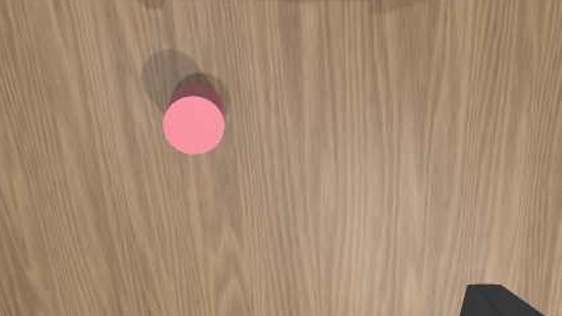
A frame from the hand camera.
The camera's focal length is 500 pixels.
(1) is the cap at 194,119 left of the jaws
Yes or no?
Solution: yes
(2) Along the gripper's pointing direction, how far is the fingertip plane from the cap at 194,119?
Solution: Estimated 14.2 cm.
